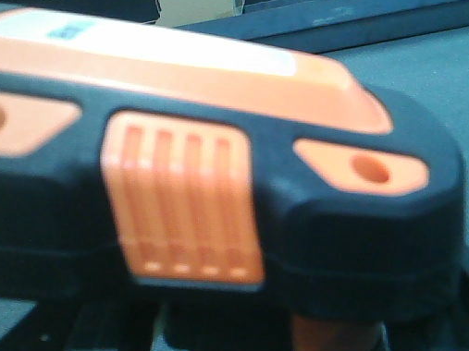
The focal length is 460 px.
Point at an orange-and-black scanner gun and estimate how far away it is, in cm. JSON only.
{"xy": [172, 166], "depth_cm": 6.1}
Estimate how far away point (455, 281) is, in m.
0.072
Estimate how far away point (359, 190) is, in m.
0.061
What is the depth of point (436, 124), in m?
0.078
